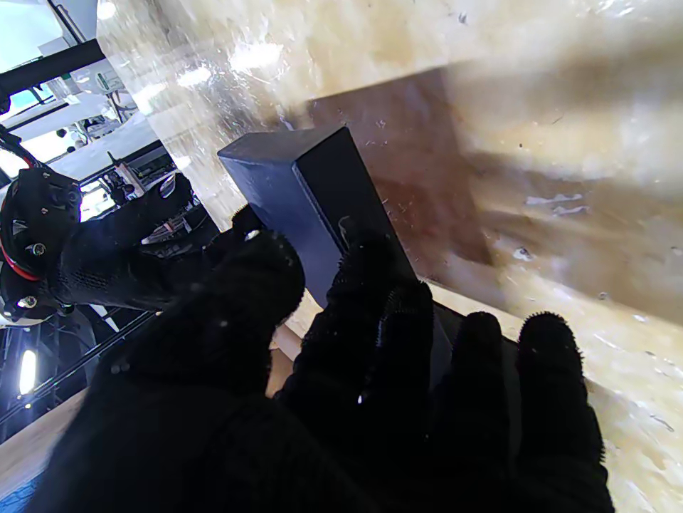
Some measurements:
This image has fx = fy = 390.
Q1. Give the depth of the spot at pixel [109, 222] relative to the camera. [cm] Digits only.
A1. 26.2

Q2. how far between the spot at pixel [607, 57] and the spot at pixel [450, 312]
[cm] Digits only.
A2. 18.3

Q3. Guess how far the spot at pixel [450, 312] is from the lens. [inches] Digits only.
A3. 10.3

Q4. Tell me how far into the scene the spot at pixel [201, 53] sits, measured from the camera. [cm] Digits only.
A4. 35.2

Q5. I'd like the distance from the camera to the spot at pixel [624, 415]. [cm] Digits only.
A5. 18.4

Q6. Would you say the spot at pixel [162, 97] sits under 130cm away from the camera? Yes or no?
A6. yes

